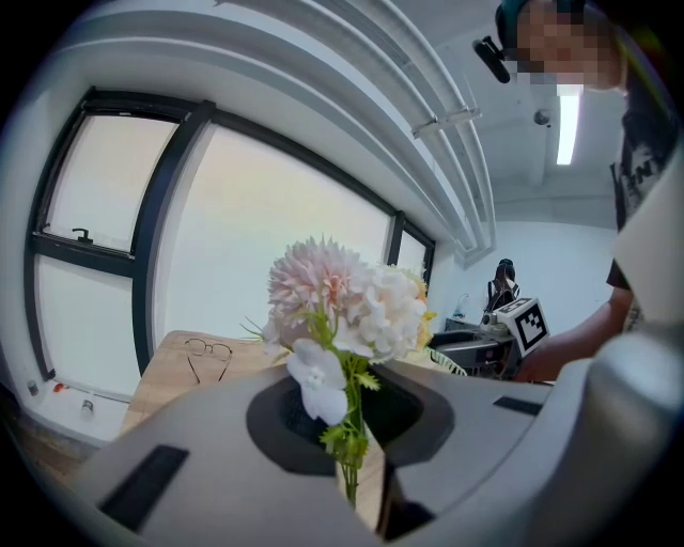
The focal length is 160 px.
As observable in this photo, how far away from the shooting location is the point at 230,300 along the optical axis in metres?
0.764

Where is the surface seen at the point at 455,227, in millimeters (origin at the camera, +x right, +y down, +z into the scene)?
(1483, -619, 1823)

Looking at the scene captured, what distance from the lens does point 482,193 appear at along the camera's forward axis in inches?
42.33

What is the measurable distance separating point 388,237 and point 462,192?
0.814 metres

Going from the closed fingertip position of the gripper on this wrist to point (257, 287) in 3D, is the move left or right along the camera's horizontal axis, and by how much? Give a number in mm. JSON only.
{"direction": "left", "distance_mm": 494}

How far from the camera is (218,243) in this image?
0.698 m

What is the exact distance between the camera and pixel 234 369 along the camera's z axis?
0.342m

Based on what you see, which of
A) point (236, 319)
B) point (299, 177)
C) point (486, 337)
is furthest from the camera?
point (299, 177)

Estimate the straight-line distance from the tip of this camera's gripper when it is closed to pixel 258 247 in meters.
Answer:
0.885

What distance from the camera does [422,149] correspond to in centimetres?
88.6

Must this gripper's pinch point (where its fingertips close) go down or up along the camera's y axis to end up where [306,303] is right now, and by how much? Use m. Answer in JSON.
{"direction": "up", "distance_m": 0.036}

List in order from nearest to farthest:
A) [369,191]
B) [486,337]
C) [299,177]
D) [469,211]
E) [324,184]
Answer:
[486,337] → [299,177] → [324,184] → [369,191] → [469,211]

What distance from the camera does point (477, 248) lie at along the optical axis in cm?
219.7

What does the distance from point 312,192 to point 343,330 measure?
1.077 metres

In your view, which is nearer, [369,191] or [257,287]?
[257,287]

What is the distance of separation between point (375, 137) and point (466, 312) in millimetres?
2725

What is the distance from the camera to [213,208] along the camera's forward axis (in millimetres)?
656

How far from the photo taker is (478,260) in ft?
7.167

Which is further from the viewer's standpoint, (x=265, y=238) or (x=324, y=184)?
(x=324, y=184)

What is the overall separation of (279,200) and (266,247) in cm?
28.8

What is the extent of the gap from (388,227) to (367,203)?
343mm

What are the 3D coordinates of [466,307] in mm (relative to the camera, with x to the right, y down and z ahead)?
(2017, 542, 2229)

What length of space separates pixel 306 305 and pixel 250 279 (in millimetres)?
882

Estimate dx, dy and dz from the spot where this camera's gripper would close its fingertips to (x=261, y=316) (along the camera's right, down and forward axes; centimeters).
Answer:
(-49.1, 20.1, 76.9)

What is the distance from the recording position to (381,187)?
44.87 inches

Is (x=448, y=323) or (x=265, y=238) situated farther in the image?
(x=448, y=323)

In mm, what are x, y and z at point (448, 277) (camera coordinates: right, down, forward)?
(1367, 42, 1874)
